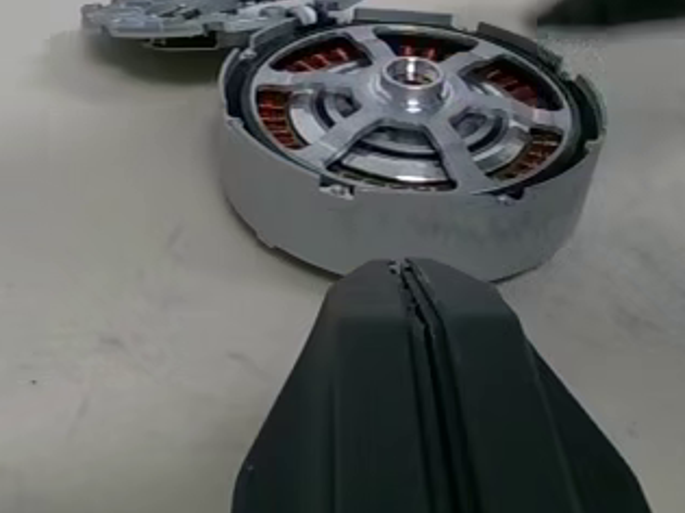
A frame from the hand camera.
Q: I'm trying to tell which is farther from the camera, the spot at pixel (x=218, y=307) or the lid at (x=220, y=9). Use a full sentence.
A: Of the spot at pixel (x=218, y=307) and the lid at (x=220, y=9), the one farther from the camera is the lid at (x=220, y=9).
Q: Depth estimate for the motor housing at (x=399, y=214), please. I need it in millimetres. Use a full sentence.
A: The motor housing at (x=399, y=214) is at a depth of 177mm.
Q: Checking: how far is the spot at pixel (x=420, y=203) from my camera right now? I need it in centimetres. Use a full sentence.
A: Along the camera's viewing axis, the spot at pixel (x=420, y=203) is 17.6cm out.
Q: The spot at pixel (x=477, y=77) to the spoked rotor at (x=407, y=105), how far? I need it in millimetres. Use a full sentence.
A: The 3D distance between the spot at pixel (x=477, y=77) and the spoked rotor at (x=407, y=105) comes to 28mm.
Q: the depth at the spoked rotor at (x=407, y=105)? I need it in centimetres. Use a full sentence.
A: In camera coordinates, the spoked rotor at (x=407, y=105) has a depth of 20.1cm.
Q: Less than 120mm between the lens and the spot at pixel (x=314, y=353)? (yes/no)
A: Yes
